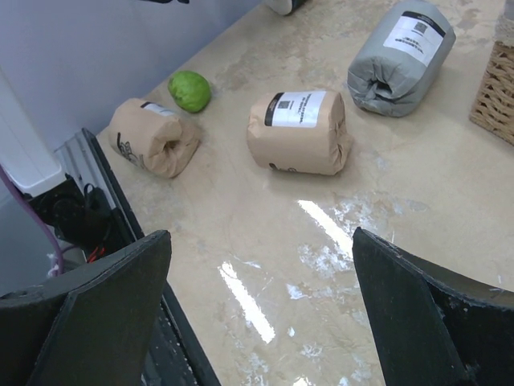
The correct sideways move for the gripper to avoid the tan roll near column 298, row 130 is to the left.
Since the grey roll near column 400, row 56 won't move, the tan roll near column 298, row 130 must go to the right in the image to meet it.
Vertical direction of the grey roll near column 400, row 56 from the tan roll near column 298, row 130 in the frame: up
